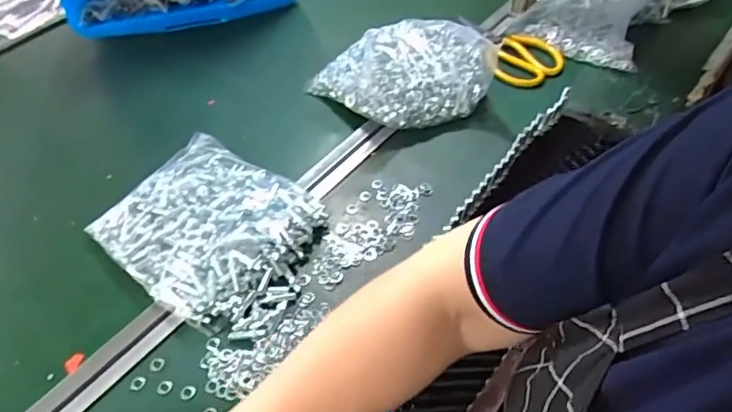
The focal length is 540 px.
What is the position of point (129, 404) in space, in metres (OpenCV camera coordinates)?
(-0.218, 0.184, 0.491)

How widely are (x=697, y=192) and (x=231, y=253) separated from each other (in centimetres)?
42.9

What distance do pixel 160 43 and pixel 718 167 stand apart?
84.9cm

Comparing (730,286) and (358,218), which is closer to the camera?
(730,286)

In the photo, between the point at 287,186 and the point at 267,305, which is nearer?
the point at 267,305

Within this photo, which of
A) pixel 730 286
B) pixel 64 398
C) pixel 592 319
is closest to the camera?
pixel 730 286

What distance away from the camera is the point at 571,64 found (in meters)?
0.807

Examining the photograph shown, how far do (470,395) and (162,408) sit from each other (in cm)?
28.0

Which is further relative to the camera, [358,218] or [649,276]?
[358,218]

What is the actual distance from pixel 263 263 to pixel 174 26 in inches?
21.04

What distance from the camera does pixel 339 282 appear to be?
571 mm

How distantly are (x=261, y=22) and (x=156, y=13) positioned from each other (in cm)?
17.5

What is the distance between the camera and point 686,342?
0.233 meters

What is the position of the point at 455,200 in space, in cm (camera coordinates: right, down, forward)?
(10.6, -0.7, 64.5)

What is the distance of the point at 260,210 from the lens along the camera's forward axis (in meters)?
0.593

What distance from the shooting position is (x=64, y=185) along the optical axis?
2.652ft

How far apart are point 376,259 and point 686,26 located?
2.286 feet

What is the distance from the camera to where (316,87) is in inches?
30.30

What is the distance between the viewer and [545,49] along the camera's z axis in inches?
33.00

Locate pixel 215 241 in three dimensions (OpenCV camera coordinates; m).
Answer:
(-0.160, 0.038, 0.567)

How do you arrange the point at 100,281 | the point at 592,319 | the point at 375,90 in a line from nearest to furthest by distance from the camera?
the point at 592,319
the point at 100,281
the point at 375,90

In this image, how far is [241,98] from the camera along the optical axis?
0.785 meters

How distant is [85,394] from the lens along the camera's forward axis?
0.496 m
